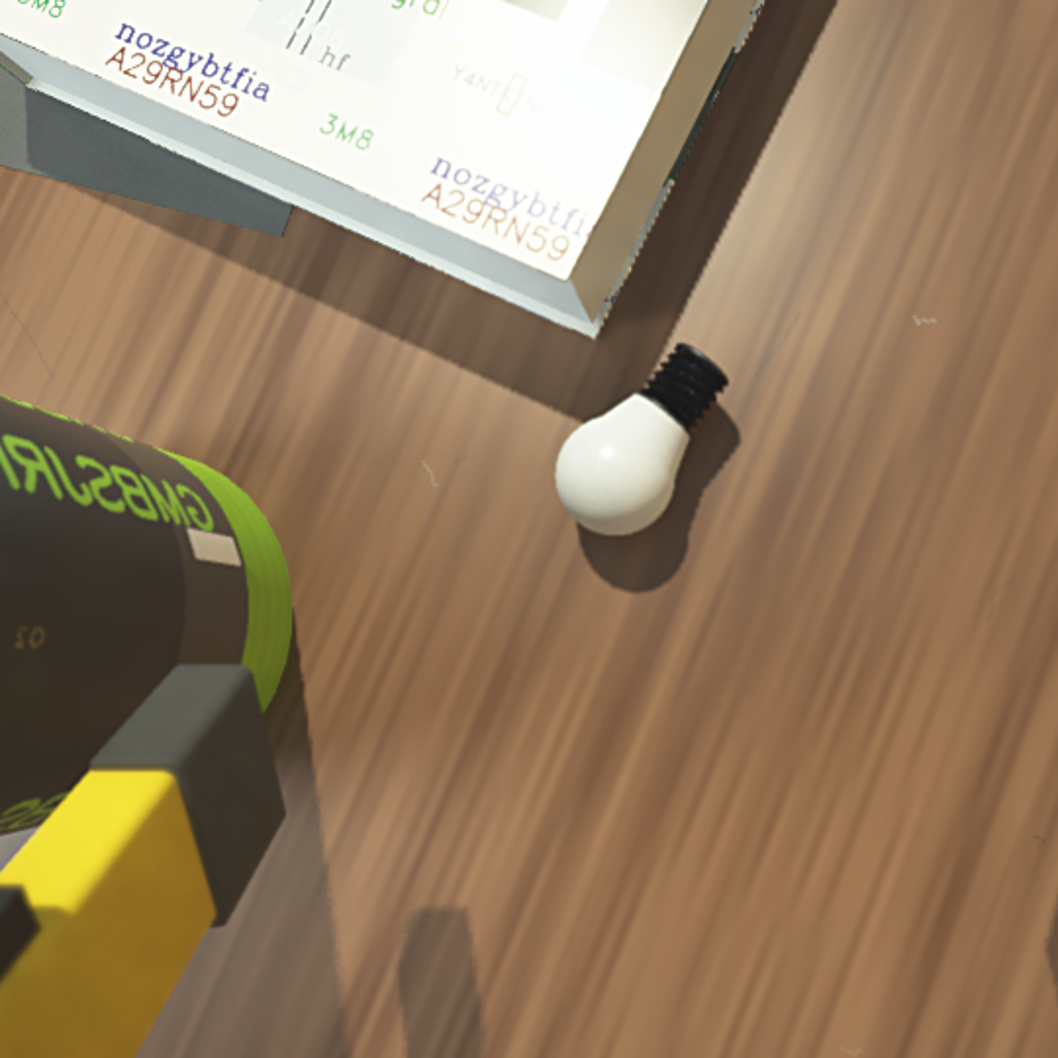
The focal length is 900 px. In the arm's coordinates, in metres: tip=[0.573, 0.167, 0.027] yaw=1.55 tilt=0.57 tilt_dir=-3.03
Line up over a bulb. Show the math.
Bulb: at (637, 447)
Where the gripper would land: (696, 713)
Gap right in the image ≈ -0.008 m
Gap up in the image ≈ 0.044 m
Image right, in the arm's axes = (cos(yaw), sin(yaw)) = (cos(1.55), sin(1.55)) = (0.021, 1.000)
Image up, in the arm's axes = (-sin(yaw), cos(yaw)) = (-1.000, 0.021)
Move = gap right × image right + gap up × image up = -0.008 × (0.021, 1.000) + 0.044 × (-1.000, 0.021) = (-0.044, -0.007) m
Goal = tip + move = (0.573, 0.167) + (-0.044, -0.007) = (0.529, 0.160) m
Distance to move = √((-0.044)² + (-0.007)²) = 0.045 m
Already lined up (within 0.02 m)? 0.045 ≥ 0.02, so no
